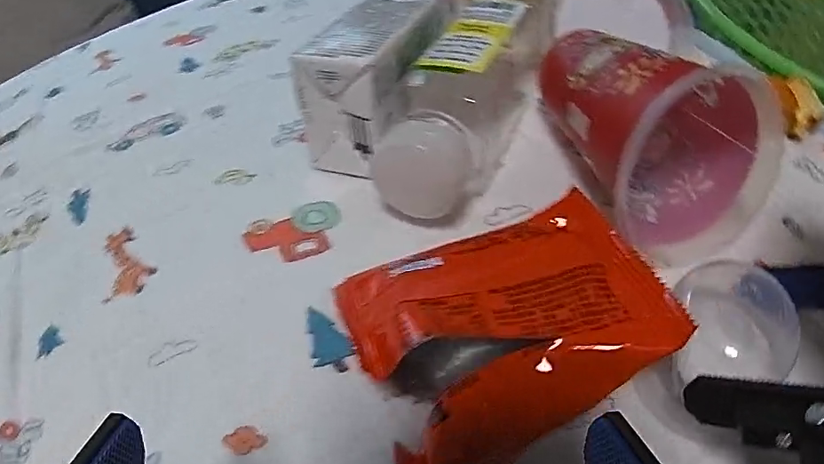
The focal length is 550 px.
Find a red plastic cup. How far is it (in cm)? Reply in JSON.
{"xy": [683, 142], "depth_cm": 23.4}
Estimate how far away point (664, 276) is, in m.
0.206
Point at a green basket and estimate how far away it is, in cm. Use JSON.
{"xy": [796, 22], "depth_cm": 41.3}
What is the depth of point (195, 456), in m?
0.179
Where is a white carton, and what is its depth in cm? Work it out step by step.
Position in the image: (348, 75)
Edges: (308, 44), (402, 90)
Size in the image = √((402 − 308)² + (90 − 44)²) = 105 px
True size ≈ 4.7 cm
Distance = focal length × true size / size in the image = 550 × 4.7 / 105 = 24.6 cm
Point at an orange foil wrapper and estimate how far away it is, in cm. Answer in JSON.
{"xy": [570, 311], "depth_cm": 16.2}
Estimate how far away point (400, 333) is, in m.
0.172
